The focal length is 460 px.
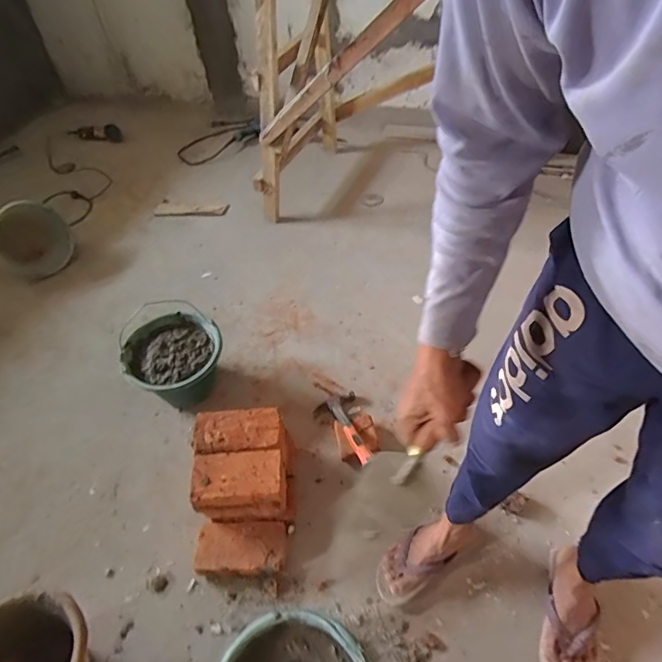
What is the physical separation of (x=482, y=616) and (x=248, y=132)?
215.2 centimetres

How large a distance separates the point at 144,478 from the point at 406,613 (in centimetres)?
68.9

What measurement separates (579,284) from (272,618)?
739mm

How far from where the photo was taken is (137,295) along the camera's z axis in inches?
61.91

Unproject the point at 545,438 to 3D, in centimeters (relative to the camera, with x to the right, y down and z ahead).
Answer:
(28.5, 14.3, 60.7)

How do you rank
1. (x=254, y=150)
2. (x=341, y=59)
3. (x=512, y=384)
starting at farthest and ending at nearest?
(x=254, y=150) → (x=341, y=59) → (x=512, y=384)

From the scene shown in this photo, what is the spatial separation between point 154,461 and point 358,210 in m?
1.20

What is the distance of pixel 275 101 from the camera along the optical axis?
1.56m

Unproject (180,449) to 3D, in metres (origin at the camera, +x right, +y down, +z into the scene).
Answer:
(-0.393, 0.309, 1.193)

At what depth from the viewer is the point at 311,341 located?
1.42 metres

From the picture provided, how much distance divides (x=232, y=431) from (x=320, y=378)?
386mm

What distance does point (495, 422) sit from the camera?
0.67 meters

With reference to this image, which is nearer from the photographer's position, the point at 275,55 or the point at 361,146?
the point at 275,55

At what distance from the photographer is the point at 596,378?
49.6 centimetres

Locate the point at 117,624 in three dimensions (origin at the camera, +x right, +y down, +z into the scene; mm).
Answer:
(-439, 602, 941)

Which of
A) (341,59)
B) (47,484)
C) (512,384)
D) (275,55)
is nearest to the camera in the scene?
(512,384)

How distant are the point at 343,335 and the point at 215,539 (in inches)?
26.95

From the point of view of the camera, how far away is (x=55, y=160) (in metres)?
1.93

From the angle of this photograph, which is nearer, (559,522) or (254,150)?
(559,522)

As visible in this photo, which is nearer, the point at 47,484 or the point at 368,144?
the point at 47,484

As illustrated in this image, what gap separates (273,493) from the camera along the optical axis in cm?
93.5

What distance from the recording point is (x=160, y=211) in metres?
1.85

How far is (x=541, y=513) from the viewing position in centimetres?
104.6
